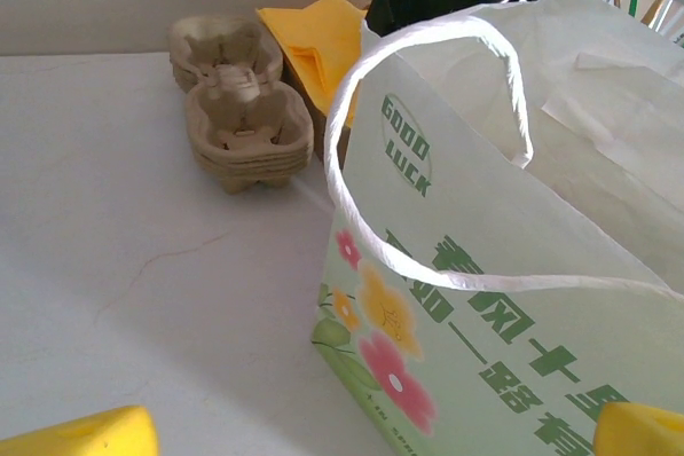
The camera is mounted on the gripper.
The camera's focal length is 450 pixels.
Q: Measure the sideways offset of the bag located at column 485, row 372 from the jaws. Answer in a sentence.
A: Seen from the wrist camera, the bag located at column 485, row 372 is offset from the fingertips by 4.5 cm to the right.
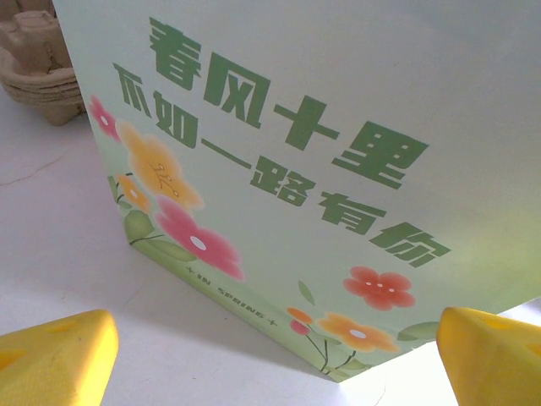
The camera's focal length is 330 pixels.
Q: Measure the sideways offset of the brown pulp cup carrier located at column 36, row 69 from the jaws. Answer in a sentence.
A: Seen from the wrist camera, the brown pulp cup carrier located at column 36, row 69 is offset from the fingertips by 25.1 cm to the left.
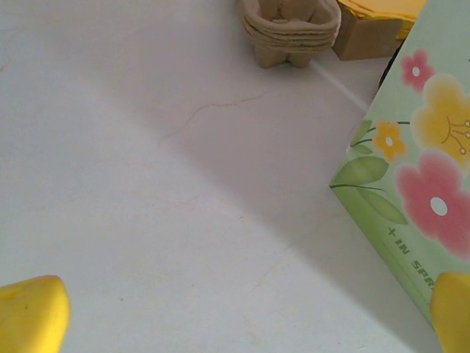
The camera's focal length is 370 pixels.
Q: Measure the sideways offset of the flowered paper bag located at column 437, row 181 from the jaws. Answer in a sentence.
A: Seen from the wrist camera, the flowered paper bag located at column 437, row 181 is offset from the fingertips by 11.4 cm to the right.
